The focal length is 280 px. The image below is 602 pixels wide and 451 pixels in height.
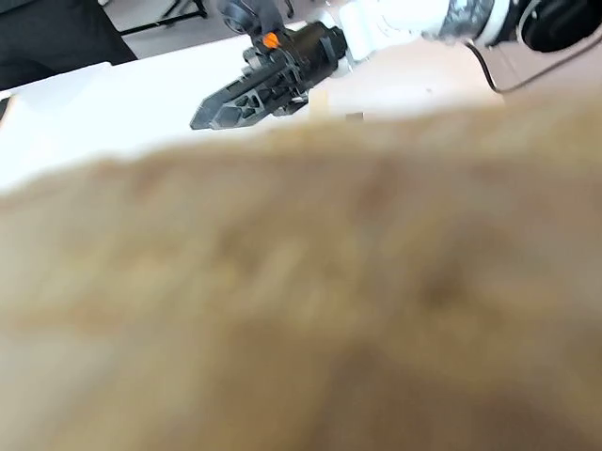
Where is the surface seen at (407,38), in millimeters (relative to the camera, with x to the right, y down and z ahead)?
(83, -179, 248)

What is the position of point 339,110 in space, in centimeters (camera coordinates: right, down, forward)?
(3.7, -17.7, 37.6)

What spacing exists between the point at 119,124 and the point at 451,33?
0.464 m

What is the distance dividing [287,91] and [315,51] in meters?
0.040

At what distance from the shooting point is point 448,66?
1.277 ft

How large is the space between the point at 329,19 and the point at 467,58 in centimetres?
25.2

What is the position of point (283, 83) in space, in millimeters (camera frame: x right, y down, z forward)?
(-24, -138, 245)

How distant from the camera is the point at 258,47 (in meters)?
0.233

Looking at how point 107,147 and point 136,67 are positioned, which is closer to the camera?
point 107,147

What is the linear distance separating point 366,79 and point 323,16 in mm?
174

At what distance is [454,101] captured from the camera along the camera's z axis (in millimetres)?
348

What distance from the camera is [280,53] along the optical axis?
23.4cm

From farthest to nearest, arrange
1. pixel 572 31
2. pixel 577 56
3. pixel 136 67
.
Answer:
1. pixel 136 67
2. pixel 577 56
3. pixel 572 31

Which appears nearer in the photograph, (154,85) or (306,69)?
(306,69)

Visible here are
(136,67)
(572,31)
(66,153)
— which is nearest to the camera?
(572,31)

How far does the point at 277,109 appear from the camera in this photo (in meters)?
0.269

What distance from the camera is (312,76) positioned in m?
0.256

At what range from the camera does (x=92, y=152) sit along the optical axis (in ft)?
1.352

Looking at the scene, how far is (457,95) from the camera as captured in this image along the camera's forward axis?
0.353m

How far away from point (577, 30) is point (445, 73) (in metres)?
0.177

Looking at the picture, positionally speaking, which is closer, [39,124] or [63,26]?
[39,124]

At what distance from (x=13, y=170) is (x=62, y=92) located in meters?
0.230

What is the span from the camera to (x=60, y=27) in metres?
0.690
